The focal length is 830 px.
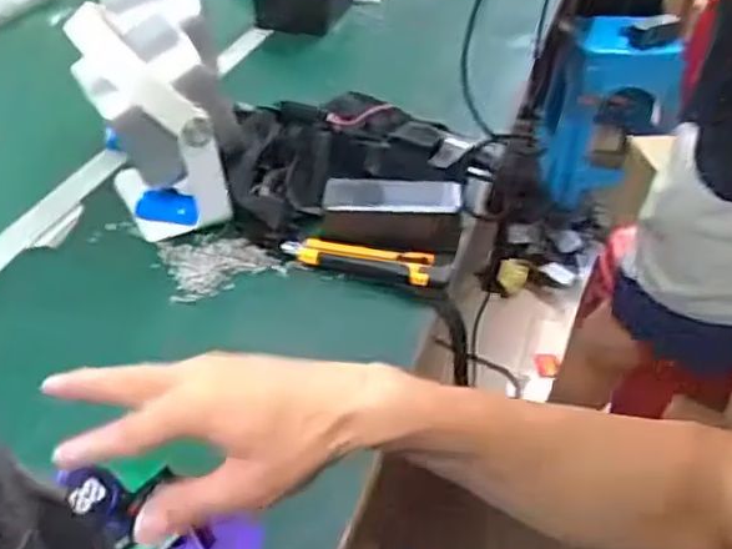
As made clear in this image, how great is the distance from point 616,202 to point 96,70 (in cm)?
162.9

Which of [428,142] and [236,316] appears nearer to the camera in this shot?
[236,316]

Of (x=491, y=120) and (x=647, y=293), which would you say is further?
(x=491, y=120)

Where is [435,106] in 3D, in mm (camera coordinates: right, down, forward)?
(112, -269, 1325)

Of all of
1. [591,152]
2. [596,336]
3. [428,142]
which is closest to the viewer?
[428,142]

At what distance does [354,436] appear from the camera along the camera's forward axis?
37.8 cm

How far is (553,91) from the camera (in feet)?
6.650

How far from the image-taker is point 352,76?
1.322m

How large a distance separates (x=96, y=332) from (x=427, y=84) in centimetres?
78.4

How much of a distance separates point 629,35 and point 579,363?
3.841 ft

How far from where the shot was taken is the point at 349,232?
809 mm

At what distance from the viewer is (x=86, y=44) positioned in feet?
2.303

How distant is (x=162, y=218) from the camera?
0.802m

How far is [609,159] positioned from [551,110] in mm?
294

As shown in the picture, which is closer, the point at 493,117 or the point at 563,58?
the point at 493,117

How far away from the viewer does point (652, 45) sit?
2021 millimetres

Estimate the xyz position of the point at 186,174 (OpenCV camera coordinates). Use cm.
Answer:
(-16.6, -9.3, 76.3)

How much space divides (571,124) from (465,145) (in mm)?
1226

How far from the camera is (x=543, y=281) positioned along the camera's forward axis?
185.8cm

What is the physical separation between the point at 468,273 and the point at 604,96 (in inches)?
50.74

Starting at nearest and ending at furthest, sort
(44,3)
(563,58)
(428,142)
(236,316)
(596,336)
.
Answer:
(236,316) → (428,142) → (596,336) → (44,3) → (563,58)

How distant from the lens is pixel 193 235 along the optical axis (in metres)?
0.795

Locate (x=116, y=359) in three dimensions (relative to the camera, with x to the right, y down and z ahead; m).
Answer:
(-0.215, 0.074, 0.711)
